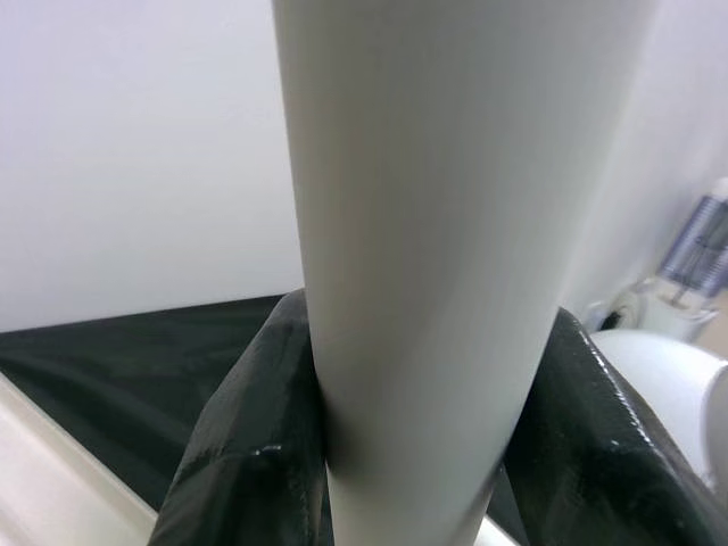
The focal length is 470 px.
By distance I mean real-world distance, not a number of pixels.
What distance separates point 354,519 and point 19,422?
43.6 centimetres

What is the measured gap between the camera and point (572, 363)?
63 millimetres

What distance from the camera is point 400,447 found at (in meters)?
0.062

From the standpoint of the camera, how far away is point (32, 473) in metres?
0.355

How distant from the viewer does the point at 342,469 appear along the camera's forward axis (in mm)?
72

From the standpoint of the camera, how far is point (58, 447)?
0.376 metres

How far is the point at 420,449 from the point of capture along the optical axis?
0.203 feet

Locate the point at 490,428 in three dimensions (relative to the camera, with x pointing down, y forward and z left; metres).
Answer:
(0.021, 0.062, -0.016)

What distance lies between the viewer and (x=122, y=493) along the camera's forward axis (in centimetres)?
35.2

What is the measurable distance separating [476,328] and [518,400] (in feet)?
0.053

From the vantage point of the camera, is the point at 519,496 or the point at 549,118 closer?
the point at 549,118

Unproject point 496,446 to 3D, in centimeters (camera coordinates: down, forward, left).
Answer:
(2.5, 6.5, -1.8)

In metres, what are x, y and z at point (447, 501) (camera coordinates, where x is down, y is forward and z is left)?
(0.035, 0.069, -0.012)

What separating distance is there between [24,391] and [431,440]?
0.494 meters

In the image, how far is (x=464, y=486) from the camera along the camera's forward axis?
0.068 m

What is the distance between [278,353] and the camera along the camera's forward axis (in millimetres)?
65

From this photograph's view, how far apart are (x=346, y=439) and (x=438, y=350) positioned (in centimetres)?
2.3

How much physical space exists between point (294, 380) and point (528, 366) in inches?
1.21
